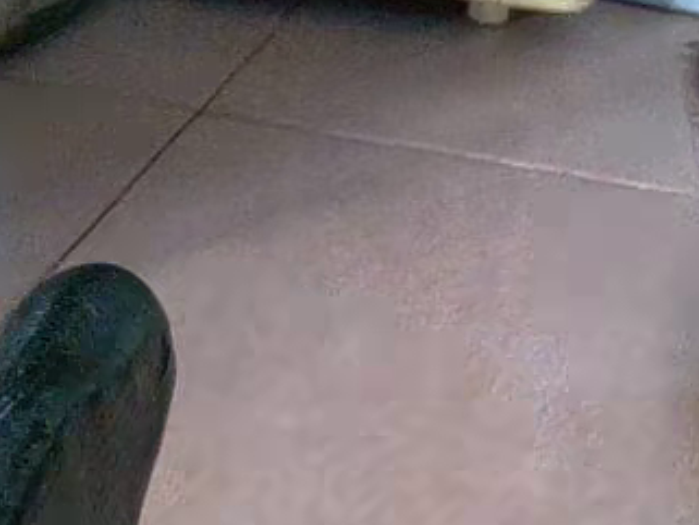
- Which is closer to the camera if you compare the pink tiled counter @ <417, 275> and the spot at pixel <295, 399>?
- the spot at pixel <295, 399>
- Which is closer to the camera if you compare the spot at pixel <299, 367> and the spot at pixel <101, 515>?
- the spot at pixel <101, 515>
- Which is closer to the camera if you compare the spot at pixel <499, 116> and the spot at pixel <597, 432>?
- the spot at pixel <597, 432>
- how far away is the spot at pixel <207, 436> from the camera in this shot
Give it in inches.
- 7.5 in
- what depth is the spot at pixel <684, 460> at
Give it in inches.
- 7.6 in
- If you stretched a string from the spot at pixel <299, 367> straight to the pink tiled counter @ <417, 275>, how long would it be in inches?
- 2.0 in
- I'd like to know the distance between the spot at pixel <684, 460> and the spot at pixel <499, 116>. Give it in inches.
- 6.7 in
